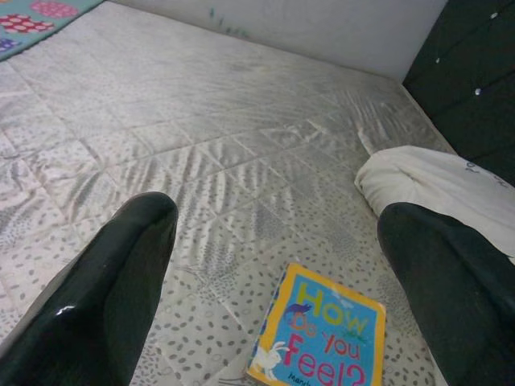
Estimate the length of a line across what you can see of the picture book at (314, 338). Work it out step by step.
Actual span ≈ 17.5 cm
Edges: (267, 318), (382, 367)
Span in pixels = √((382 - 267)² + (367 - 318)²) = 125 px
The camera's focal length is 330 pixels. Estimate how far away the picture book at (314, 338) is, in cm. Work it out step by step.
Depth = focal length · actual span / span in pixels = 330 · 17.5 / 125 = 46.2 cm
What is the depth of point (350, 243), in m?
0.625
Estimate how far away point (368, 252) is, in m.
0.620
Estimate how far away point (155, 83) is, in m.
0.878
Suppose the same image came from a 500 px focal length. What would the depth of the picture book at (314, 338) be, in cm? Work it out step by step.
Depth = focal length · actual span / span in pixels = 500 · 17.5 / 125 = 70.0 cm
